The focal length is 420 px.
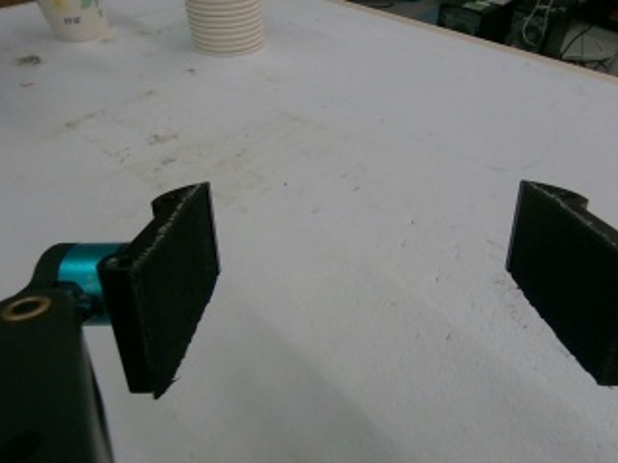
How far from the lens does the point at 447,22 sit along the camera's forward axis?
1496 mm

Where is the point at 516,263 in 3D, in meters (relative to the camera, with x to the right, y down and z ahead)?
(0.062, 0.010, 0.122)

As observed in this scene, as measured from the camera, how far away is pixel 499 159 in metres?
0.282

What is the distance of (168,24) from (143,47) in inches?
2.68

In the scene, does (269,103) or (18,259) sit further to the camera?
(269,103)

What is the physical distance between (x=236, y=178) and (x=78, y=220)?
3.65 inches

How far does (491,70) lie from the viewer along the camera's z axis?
1.257ft

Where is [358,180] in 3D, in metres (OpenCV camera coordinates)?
(0.032, -0.033, 0.266)

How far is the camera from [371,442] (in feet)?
0.504

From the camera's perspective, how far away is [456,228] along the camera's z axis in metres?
0.233

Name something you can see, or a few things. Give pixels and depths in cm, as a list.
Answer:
- lone cup (74,20): 42.9 cm

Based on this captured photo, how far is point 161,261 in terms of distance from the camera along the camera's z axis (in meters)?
0.082

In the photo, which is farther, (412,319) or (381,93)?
(381,93)

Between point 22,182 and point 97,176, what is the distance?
4.5cm

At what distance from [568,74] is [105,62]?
17.07 inches

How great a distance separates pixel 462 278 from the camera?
208mm

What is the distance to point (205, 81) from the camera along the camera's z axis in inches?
14.52
